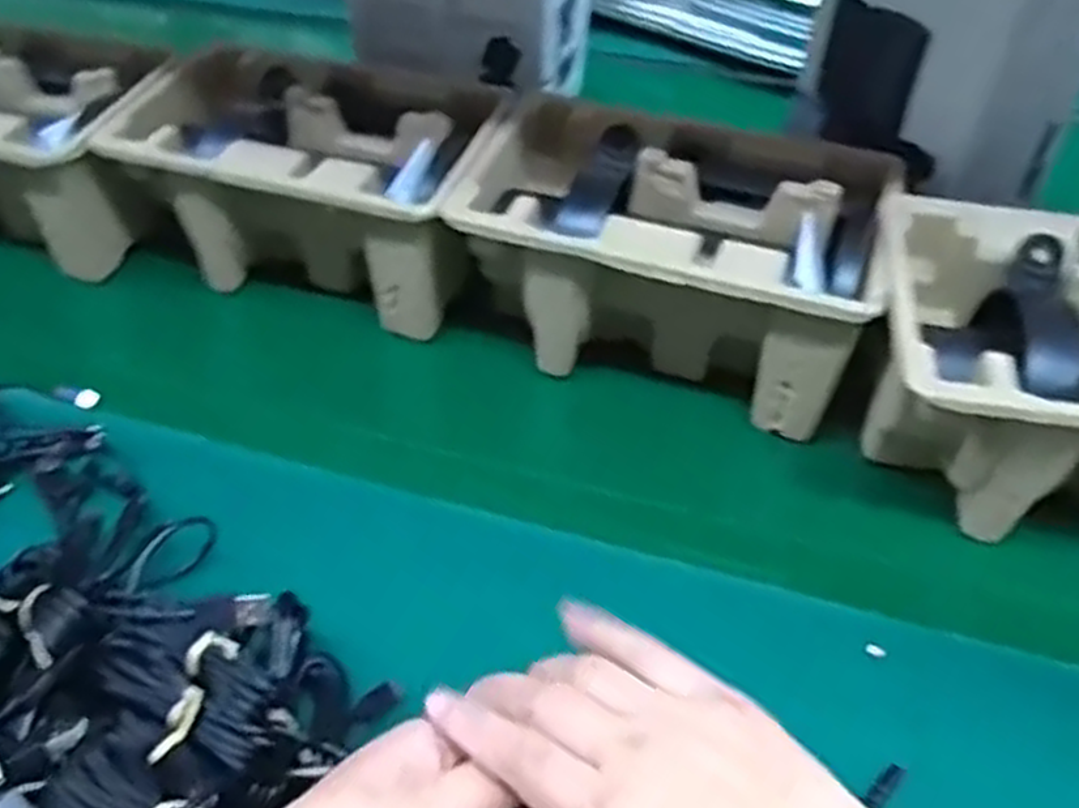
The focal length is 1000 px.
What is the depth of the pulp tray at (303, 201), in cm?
64.1
